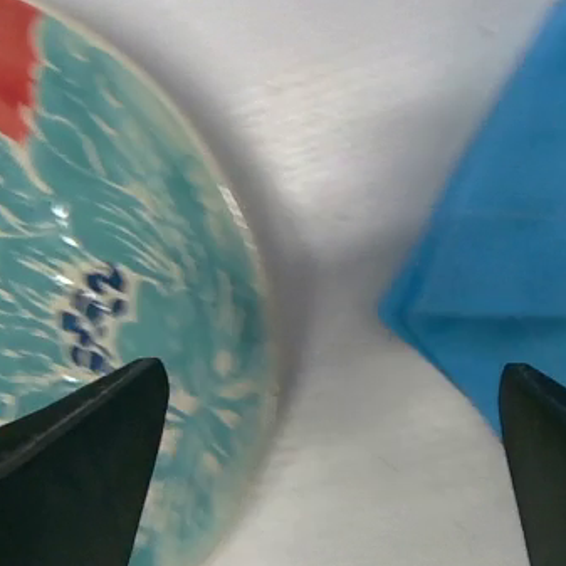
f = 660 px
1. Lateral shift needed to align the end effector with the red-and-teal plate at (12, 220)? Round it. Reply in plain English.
That's 10 cm left.
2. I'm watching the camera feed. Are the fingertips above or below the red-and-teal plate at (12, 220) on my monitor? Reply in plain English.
In the 2D image, the fingertips are below the red-and-teal plate at (12, 220).
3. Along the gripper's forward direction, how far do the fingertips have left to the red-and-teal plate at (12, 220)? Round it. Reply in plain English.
6 cm.
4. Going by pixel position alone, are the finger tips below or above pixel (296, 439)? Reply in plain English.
The finger tips appear above pixel (296, 439) in the camera image.
